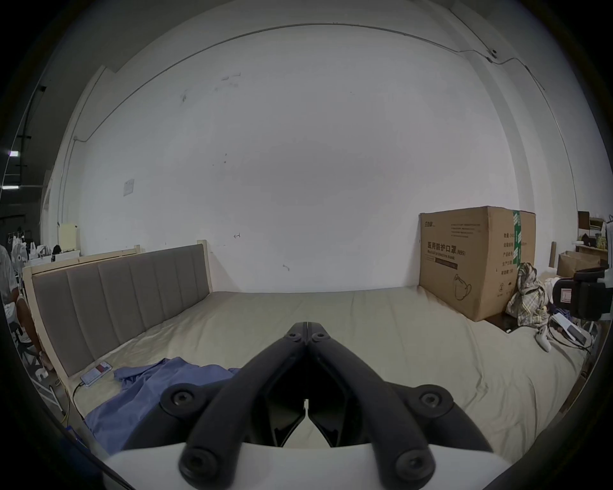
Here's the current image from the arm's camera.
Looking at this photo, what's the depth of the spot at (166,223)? 1209 mm or so.
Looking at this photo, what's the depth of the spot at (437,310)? 694 mm or so.
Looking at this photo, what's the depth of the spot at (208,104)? 1089 mm or so.
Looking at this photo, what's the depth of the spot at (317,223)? 1120 mm or so.
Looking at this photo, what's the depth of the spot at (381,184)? 1058 mm or so.
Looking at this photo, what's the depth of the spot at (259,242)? 1163 mm or so.
